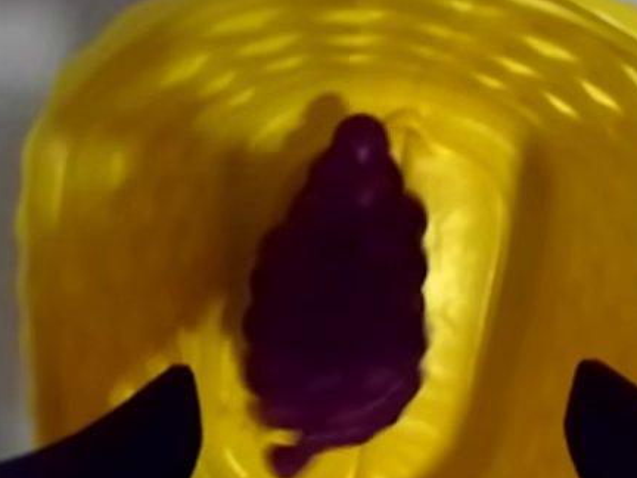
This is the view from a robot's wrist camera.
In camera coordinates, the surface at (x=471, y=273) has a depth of 228 mm.
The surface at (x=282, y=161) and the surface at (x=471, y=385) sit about 125 mm from each other.
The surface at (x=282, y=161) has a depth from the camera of 210 mm.
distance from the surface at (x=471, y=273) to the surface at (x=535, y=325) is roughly 35 mm
